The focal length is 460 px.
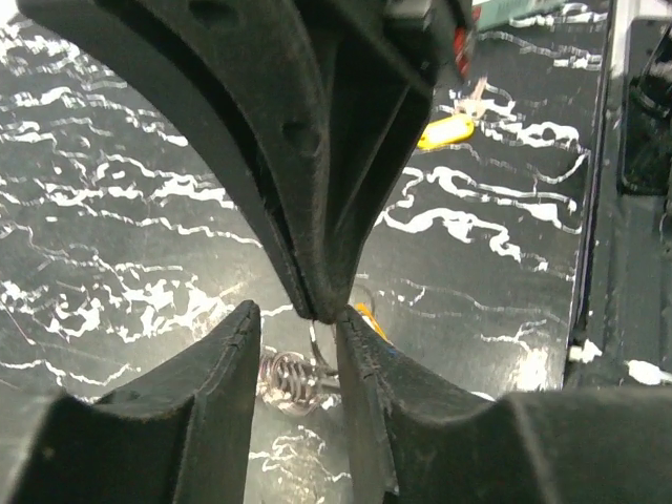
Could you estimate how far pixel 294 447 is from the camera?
0.266 meters

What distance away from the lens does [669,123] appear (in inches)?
13.96

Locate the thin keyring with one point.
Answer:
(314, 341)

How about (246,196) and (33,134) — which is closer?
(246,196)

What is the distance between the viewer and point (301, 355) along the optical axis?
29.6cm

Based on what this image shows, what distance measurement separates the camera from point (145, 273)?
34.1 centimetres

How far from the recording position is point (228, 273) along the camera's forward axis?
0.334m

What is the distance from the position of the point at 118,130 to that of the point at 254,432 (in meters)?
0.421

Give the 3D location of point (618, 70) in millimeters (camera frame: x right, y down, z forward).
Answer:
(240, -154, 402)

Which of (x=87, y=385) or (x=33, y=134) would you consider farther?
(x=33, y=134)

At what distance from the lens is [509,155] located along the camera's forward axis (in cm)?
36.5

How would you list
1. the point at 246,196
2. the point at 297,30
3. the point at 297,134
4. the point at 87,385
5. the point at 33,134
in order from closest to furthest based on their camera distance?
the point at 297,30
the point at 297,134
the point at 246,196
the point at 87,385
the point at 33,134

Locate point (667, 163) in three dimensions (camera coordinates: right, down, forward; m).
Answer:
(0.236, -0.063, 0.339)

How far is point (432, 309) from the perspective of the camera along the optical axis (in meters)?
0.305

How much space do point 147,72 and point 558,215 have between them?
1.030 feet

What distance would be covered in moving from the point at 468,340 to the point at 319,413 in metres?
0.104

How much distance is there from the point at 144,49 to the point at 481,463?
0.267 feet

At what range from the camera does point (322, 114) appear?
3.47 inches
